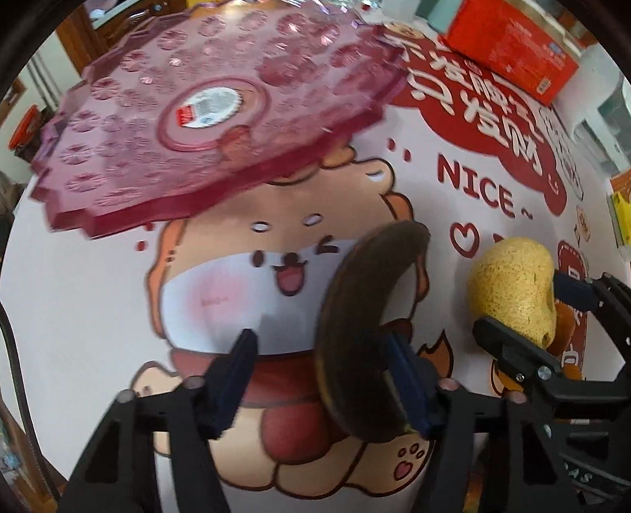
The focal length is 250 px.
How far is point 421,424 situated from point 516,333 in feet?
0.21

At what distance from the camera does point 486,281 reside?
4.18 inches

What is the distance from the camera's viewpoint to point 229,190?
0.08m

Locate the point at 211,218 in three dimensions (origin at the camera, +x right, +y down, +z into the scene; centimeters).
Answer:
(-6.6, -2.5, 14.7)

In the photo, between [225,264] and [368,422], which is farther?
[225,264]

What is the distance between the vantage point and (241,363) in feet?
0.28

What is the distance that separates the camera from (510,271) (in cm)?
9.6

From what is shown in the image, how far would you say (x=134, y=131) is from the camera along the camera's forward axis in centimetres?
15.0

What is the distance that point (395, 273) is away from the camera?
0.419 feet

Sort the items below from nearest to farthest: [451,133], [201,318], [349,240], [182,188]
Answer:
[182,188] → [201,318] → [349,240] → [451,133]

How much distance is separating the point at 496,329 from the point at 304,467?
0.13 metres

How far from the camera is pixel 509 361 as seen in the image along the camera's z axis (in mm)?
77

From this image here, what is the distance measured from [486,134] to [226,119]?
0.847ft

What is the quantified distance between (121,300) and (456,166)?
10.82 inches

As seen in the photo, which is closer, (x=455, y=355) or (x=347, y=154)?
(x=455, y=355)

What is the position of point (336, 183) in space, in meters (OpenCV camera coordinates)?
(0.013, -0.048, 0.161)

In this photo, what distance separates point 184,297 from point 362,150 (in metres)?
0.16

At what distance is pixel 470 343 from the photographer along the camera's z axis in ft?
0.47

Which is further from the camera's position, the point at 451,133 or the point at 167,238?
the point at 451,133

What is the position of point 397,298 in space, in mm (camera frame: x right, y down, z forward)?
(50, 25, 145)

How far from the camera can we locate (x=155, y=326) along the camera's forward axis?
0.415ft

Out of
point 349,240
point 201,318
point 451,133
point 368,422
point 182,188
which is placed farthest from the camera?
point 451,133

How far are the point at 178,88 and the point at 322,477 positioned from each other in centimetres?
33.3
